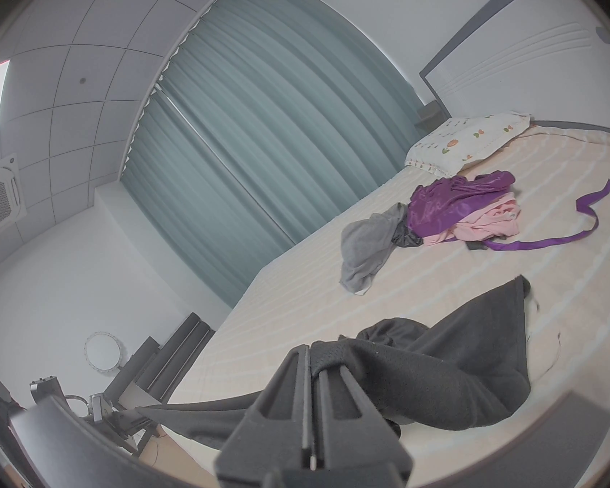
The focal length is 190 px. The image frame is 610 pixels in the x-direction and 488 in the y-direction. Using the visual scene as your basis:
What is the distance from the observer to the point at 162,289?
2190 millimetres

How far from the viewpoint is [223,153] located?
1645 mm

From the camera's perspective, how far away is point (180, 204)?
2.04 metres

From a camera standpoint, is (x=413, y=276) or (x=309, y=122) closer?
(x=413, y=276)

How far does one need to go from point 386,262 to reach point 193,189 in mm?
2151

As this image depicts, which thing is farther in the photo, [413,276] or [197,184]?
[197,184]

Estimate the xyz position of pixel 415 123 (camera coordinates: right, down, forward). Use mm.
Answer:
(899, -992, 1227)

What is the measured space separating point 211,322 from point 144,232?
5.366 feet

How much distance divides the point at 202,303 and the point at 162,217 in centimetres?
135.2

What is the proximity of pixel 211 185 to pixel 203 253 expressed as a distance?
955 millimetres

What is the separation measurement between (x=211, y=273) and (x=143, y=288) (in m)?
1.04

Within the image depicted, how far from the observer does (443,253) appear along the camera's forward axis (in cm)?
36.4

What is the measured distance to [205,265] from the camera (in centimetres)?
240.8

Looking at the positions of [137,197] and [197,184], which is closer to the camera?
[197,184]

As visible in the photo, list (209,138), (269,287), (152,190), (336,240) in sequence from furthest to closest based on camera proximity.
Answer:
(152,190) > (209,138) > (269,287) > (336,240)

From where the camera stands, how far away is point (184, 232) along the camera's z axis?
2237 millimetres

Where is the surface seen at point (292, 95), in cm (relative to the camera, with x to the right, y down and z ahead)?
(-10.8, -122.1, 130.2)

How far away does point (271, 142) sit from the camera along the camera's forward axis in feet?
4.97

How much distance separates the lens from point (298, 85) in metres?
1.25

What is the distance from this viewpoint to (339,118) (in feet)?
4.33

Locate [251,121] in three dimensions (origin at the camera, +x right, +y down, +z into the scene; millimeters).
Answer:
(-478, -1094, 1462)

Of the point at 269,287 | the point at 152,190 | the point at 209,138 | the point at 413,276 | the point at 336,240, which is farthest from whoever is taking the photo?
the point at 152,190

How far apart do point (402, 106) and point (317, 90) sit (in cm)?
68.7
